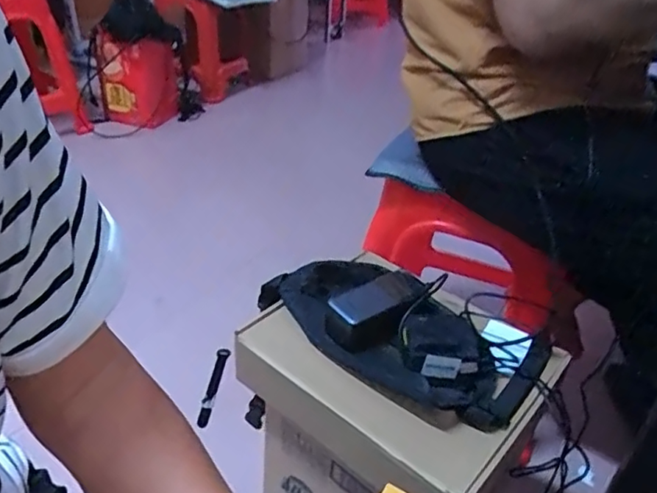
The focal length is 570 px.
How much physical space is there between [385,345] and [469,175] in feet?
0.958

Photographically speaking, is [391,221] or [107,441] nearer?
[107,441]

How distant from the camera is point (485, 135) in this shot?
0.744 meters

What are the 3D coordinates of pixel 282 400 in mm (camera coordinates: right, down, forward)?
(-55, 185, 686)

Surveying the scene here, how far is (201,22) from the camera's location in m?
2.353

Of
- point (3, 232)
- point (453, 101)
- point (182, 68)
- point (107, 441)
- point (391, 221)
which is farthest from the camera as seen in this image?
point (182, 68)

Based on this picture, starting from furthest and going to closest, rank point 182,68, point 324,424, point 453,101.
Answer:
point 182,68, point 453,101, point 324,424

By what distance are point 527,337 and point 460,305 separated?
0.345 feet

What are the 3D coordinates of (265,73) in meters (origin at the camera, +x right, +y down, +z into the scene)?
(-0.273, -0.748, 2.474)

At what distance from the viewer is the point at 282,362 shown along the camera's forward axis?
26.16 inches

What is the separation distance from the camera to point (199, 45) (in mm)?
2350

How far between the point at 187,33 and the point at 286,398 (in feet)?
6.835

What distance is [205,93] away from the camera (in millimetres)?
2420

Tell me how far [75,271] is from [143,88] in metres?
1.993

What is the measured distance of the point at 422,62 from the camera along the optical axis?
802 mm

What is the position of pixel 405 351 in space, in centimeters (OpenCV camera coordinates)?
(8.7, 11.9, 64.7)

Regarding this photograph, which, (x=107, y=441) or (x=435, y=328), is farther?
(x=435, y=328)

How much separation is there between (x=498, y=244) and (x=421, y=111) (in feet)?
0.728

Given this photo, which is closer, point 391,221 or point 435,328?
point 435,328

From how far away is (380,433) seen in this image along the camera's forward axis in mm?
595

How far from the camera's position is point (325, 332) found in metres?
0.696

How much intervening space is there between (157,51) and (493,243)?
1732mm

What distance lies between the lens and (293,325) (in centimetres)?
72.3
